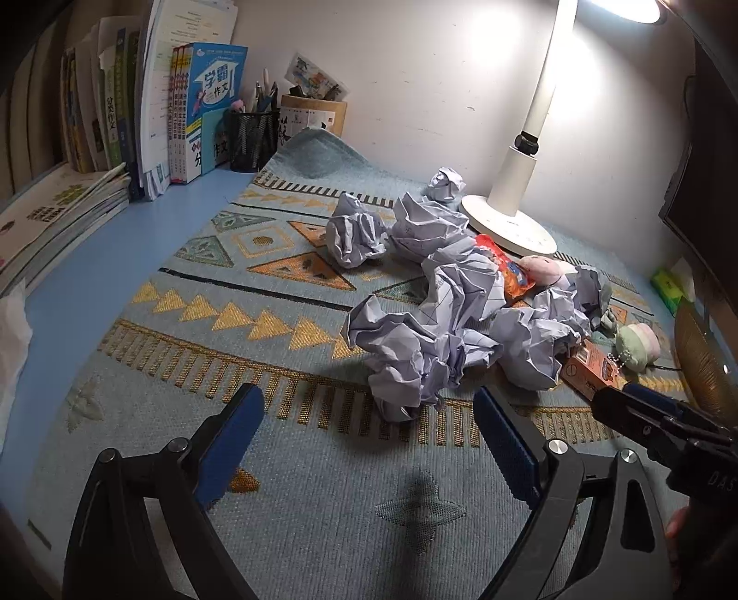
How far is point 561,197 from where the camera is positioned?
0.38 m

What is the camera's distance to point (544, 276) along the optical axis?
0.762 ft

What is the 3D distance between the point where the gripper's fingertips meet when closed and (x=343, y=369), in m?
0.03

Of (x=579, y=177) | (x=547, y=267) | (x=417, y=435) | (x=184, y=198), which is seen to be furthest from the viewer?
(x=579, y=177)

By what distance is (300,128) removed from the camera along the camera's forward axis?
302mm

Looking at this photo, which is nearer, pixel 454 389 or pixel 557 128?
pixel 454 389

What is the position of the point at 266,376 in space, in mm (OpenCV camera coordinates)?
(-53, 36, 143)

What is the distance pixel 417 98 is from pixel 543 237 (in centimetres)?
27.1

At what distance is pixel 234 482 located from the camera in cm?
9.9

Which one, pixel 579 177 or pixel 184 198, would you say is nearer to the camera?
pixel 184 198

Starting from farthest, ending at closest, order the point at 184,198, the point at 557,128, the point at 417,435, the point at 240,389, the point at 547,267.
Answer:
the point at 557,128, the point at 184,198, the point at 547,267, the point at 417,435, the point at 240,389

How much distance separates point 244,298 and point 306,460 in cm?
11.4

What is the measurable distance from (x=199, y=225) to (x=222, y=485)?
0.821 feet

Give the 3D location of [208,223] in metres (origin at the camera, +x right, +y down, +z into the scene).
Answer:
(-0.155, -0.083, 0.239)

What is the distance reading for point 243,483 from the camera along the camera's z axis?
3.94 inches

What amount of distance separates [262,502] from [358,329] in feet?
0.30

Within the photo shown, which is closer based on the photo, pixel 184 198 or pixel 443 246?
pixel 443 246

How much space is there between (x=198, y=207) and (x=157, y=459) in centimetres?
28.9

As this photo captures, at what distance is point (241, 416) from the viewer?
8.7 centimetres

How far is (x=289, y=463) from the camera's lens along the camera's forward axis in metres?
0.11

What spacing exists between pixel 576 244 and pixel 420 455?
1.623ft

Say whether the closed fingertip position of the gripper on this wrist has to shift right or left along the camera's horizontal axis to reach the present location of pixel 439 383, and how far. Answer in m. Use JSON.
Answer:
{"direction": "right", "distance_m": 0.032}

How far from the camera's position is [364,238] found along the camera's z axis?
0.20 m

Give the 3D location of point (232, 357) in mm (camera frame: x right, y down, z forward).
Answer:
(-76, 27, 147)

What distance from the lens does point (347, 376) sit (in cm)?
15.3

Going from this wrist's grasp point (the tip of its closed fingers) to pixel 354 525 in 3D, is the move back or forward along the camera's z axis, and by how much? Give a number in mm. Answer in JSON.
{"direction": "back", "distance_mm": 34}

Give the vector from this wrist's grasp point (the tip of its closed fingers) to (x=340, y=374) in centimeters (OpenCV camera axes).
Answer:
(-1.4, 0.1, 2.3)
